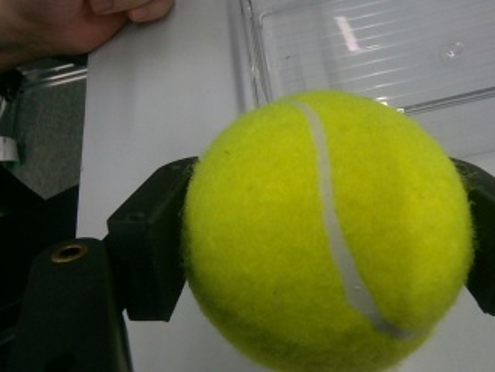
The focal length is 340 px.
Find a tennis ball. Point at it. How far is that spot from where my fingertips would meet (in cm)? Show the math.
Where the fingertips would meet: at (316, 205), depth ≈ 11.2 cm
Tennis ball: at (328, 236), depth ≈ 6.4 cm
Forward = object depth − fingertip depth = 6.4 − 11.2 = -4.8 cm
Right of the fingertips ≈ -0.2 cm
Down from the fingertips ≈ 0.3 cm
Distance = √(forward² + right² + down²) = √((-4.8)² + (-0.2)² + 0.3²) = 4.8 cm
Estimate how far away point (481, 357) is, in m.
0.17
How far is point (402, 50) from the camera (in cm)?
23.5
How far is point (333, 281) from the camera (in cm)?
6.4
